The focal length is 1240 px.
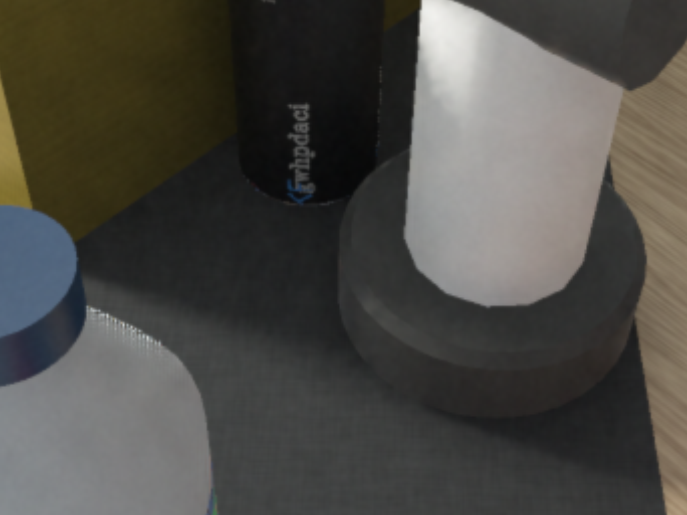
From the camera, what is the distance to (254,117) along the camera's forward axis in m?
0.444

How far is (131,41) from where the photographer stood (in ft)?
1.390

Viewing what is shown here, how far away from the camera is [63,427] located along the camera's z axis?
23.2 centimetres

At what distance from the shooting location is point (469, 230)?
376 millimetres

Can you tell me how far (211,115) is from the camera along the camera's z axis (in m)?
0.481

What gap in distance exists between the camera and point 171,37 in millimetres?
438

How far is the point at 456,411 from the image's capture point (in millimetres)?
409
